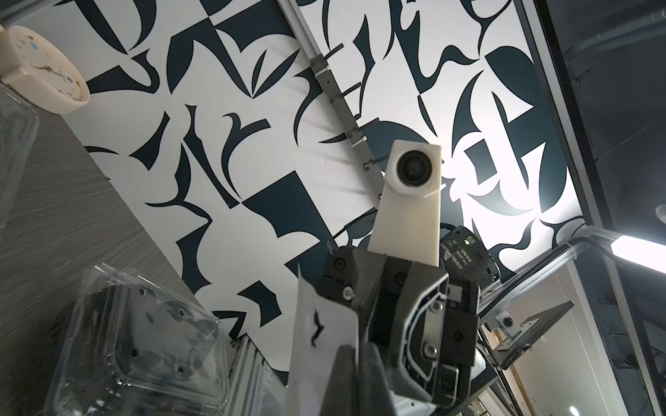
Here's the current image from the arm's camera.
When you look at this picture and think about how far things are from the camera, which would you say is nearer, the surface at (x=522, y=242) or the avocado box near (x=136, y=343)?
The avocado box near (x=136, y=343).
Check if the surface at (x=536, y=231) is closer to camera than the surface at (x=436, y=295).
No.
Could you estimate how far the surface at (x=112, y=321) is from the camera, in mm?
306 millimetres.
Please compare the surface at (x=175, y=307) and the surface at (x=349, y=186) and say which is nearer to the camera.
The surface at (x=175, y=307).
